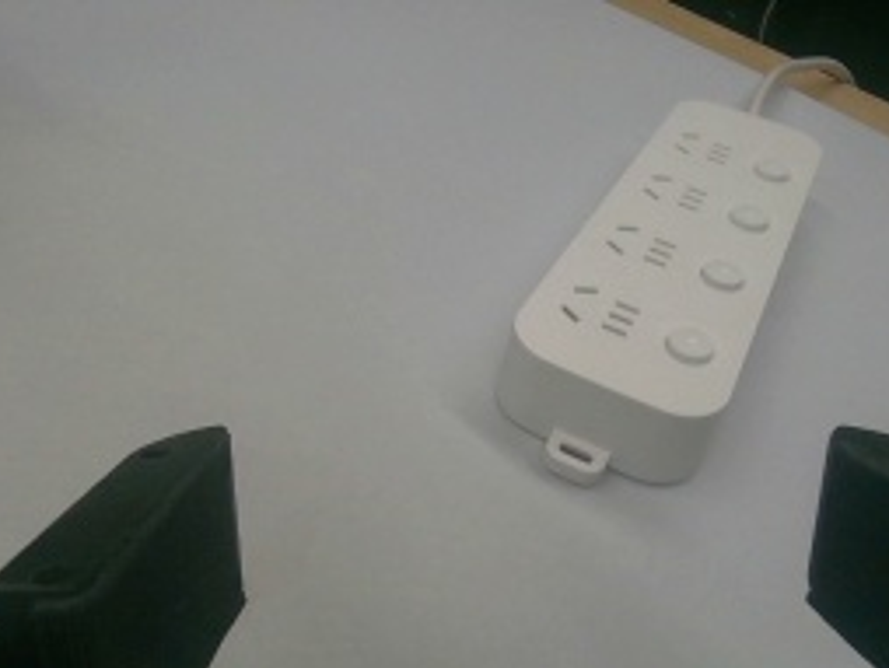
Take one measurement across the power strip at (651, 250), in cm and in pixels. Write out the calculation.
Real span ≈ 6.5 cm
Edge pixels: (584, 225), (767, 295)
Span in the image = √((767 − 584)² + (295 − 225)²) = 196 px
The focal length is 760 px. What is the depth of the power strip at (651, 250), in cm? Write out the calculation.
Distance from the camera = focal length × real span / span in the image = 760 × 6.5 / 196 = 25.2 cm
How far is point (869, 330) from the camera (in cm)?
29.7
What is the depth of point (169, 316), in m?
0.257
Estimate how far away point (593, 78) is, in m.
0.417
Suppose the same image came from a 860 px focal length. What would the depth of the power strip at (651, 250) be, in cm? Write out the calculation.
Distance from the camera = focal length × real span / span in the image = 860 × 6.5 / 196 = 28.5 cm
